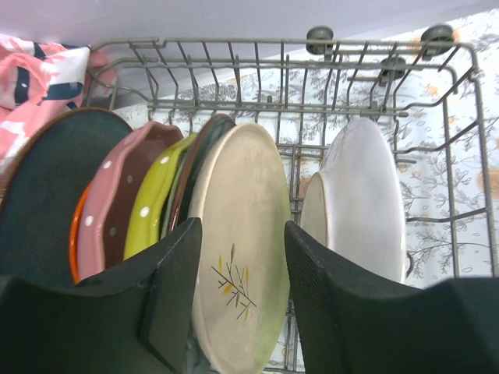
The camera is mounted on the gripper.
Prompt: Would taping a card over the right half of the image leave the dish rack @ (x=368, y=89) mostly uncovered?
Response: no

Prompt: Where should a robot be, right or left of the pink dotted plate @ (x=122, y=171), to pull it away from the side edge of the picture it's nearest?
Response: right

